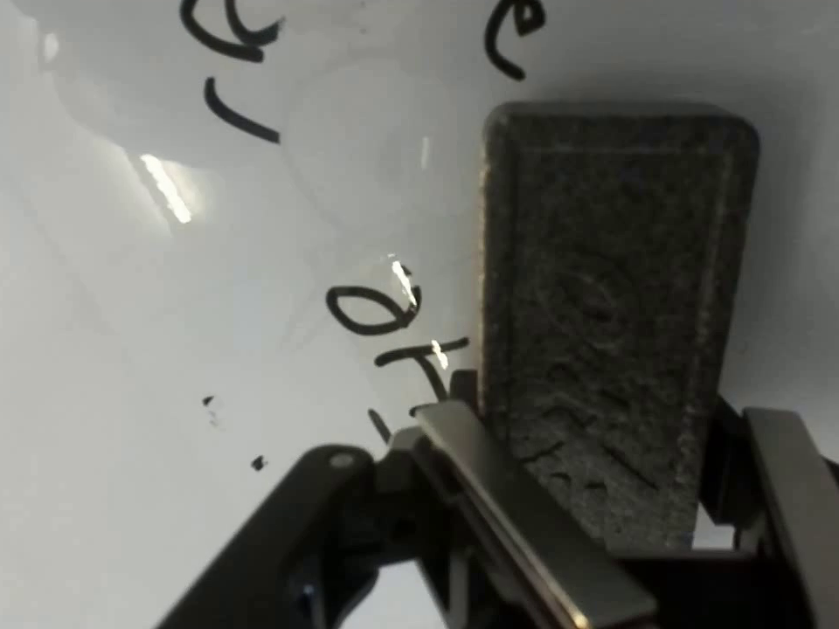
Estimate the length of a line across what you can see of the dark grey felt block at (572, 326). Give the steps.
Real size ≈ 4.9 cm
Endpoints: (481, 324), (727, 330)
Size in pixels = √((727 - 481)² + (330 - 324)²) = 246 px
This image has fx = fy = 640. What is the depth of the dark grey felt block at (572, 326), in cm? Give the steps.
Distance from the camera = focal length · real size / size in pixels = 640 · 4.9 / 246 = 12.7 cm
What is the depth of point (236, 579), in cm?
8.3
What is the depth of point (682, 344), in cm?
12.9
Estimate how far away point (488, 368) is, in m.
0.135
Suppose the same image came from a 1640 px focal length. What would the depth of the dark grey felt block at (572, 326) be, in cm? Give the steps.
Distance from the camera = focal length · real size / size in pixels = 1640 · 4.9 / 246 = 32.7 cm
